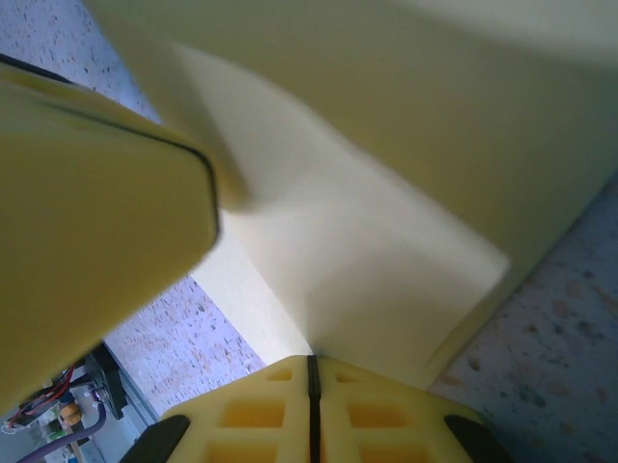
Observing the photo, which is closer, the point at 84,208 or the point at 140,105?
the point at 84,208

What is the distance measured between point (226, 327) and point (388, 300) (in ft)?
0.234

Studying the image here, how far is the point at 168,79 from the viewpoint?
0.328 feet

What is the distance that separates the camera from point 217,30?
80mm

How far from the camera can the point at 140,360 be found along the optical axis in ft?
0.750

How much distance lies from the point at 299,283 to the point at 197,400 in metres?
0.033

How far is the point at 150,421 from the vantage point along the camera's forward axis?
10.62 inches

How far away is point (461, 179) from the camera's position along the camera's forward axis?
53 millimetres

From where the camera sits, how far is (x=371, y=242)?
0.225ft

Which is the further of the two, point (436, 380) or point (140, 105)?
point (140, 105)

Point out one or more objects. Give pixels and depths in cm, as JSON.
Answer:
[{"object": "creased sheet", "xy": [386, 193], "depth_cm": 6.3}]

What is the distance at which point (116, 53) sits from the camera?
0.117 meters

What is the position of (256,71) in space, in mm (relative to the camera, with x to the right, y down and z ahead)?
(-11, -33, 75)

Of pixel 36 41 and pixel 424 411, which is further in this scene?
pixel 36 41

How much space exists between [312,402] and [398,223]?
3.8 centimetres

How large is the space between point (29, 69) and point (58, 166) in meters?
0.044

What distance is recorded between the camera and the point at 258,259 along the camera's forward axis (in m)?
0.097

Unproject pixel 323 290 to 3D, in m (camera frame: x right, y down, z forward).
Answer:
(0.003, 0.012, 0.083)
